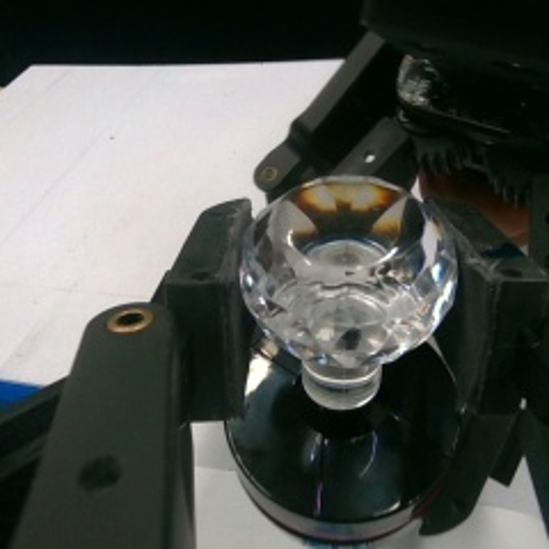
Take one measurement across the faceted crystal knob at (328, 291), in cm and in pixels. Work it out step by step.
True size: about 3.4 cm
Edge pixels: (279, 341), (418, 202)
Apparent size = sqrt((418 - 279)^2 + (341 - 202)^2) = 197 px
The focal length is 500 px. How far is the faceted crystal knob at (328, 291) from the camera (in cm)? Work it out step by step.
Depth = focal length * true size / apparent size = 500 * 3.4 / 197 = 8.6 cm
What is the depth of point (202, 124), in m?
0.384
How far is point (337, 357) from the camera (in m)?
0.079
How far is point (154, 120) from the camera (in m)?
0.399
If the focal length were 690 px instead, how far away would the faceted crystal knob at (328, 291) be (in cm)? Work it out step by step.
Depth = focal length * true size / apparent size = 690 * 3.4 / 197 = 11.9 cm
